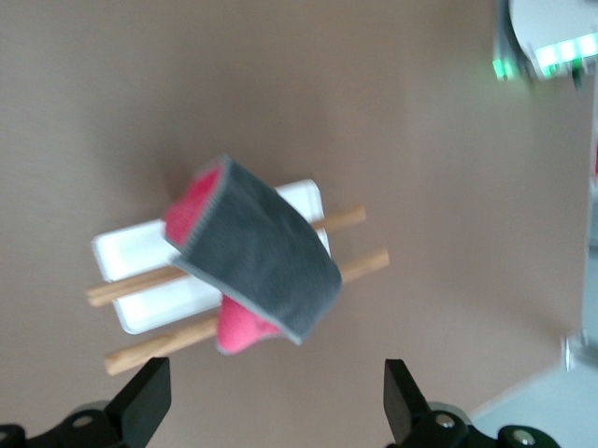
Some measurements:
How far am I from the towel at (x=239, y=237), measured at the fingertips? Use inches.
3.7 inches.

